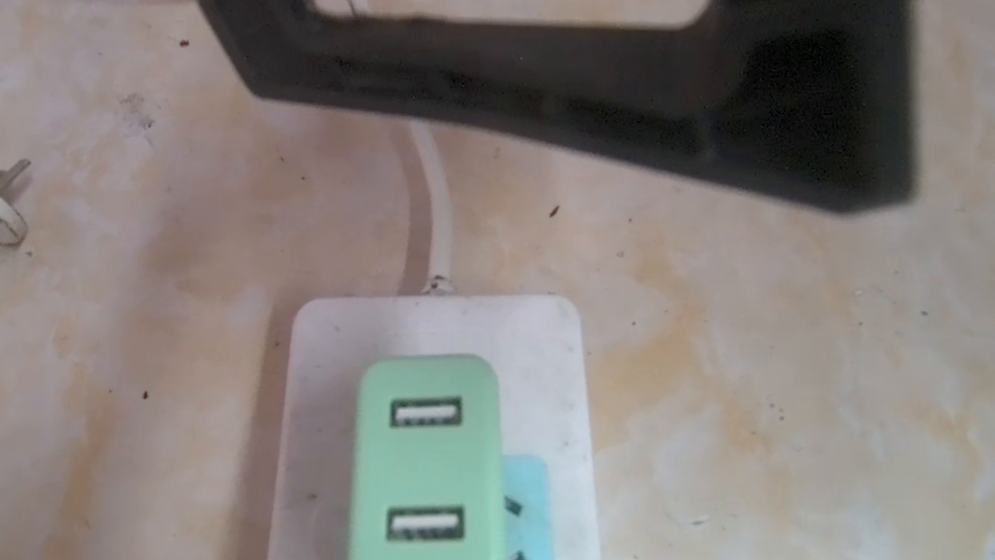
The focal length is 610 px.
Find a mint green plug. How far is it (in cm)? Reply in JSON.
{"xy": [430, 470], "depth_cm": 10.1}
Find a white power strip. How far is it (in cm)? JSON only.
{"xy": [520, 331], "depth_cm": 16.0}
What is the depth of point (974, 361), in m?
0.18
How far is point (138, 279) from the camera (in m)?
0.21
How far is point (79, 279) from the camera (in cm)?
21.2
